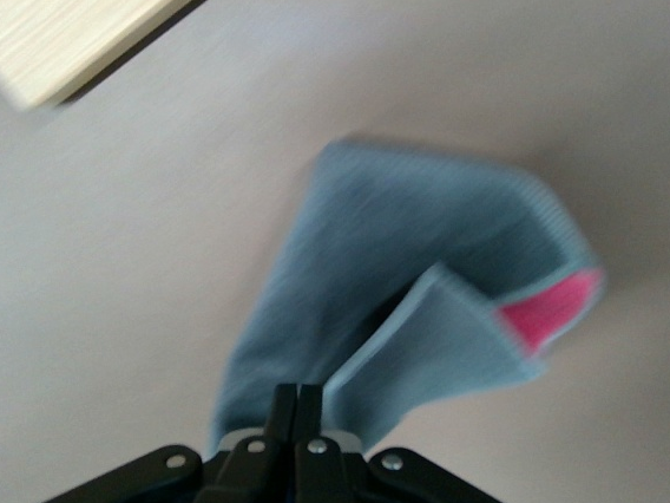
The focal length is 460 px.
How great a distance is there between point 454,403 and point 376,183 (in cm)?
12.7

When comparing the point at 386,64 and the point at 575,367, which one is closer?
the point at 386,64

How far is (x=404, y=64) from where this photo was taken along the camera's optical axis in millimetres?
186

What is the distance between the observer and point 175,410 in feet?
0.808

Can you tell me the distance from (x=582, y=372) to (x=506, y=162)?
0.389 feet

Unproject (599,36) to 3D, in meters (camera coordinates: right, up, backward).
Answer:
(0.106, 0.086, -0.181)

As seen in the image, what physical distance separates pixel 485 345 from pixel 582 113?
106 millimetres

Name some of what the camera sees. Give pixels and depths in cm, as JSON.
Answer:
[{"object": "wooden board", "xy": [69, 8], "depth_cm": 17.0}, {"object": "grey cloth", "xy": [422, 245], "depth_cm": 20.0}]

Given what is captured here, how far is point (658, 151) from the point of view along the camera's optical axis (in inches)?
7.68

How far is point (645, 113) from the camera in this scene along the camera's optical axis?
190 mm

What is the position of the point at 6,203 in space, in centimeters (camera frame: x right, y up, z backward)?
(-15.4, 2.2, -21.0)

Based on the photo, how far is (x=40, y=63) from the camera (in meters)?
0.177

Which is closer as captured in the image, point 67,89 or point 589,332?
point 67,89

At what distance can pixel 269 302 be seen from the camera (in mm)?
203

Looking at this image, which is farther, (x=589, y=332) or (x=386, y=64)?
(x=589, y=332)

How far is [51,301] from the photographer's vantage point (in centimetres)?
22.6

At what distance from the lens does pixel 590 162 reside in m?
0.198

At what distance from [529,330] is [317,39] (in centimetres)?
15.3
